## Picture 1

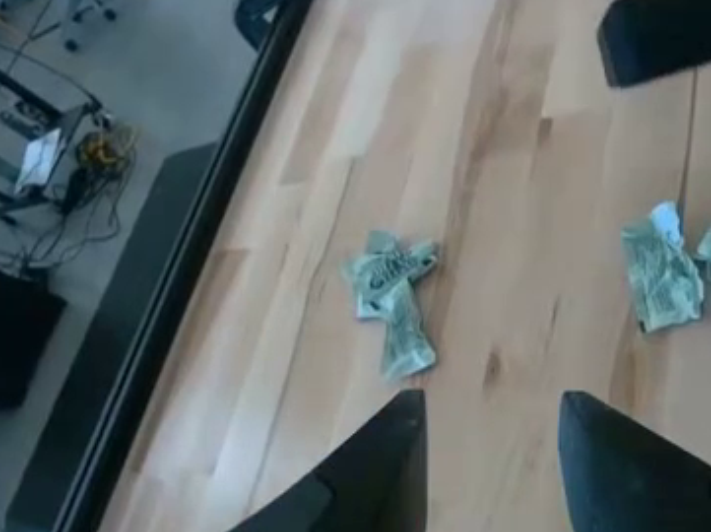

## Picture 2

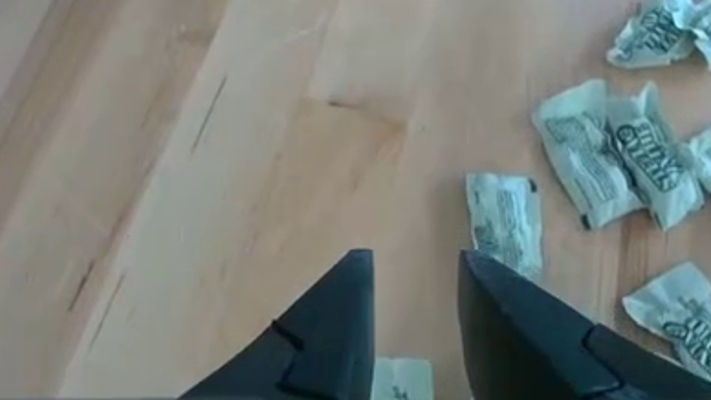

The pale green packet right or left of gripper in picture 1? Right.
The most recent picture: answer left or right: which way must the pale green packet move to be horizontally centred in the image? Left.
